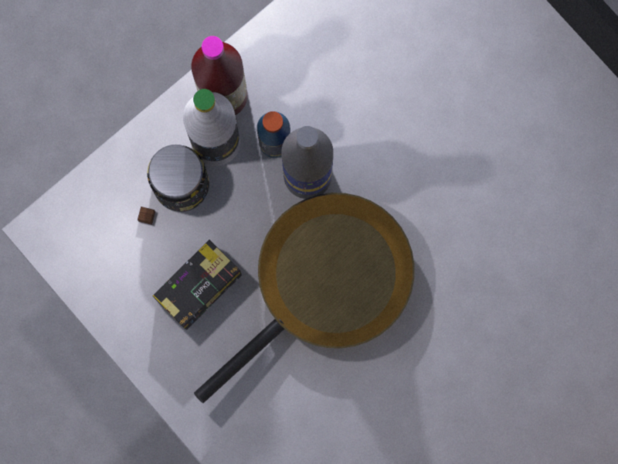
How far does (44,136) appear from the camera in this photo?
344.8 centimetres

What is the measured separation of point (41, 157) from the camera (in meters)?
3.442

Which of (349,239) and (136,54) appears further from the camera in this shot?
(136,54)

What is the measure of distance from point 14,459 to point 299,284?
104.2 centimetres

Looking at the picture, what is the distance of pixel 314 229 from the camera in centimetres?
258.6

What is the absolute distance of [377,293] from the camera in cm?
257.2

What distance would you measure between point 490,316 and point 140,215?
56.6 centimetres

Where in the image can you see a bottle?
[212,127]

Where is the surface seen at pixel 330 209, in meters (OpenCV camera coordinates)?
(0.033, -0.034, 2.581)

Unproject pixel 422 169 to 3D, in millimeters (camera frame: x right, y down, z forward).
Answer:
(179, -98, 2604)

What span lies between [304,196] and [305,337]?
221 millimetres

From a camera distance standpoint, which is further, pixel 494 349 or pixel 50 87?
pixel 50 87

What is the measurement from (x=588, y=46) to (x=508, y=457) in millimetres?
661

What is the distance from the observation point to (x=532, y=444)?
2.542m

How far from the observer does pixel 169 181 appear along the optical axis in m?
2.482

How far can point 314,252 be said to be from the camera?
8.468 ft

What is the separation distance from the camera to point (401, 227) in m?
2.545

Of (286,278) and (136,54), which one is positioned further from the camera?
(136,54)
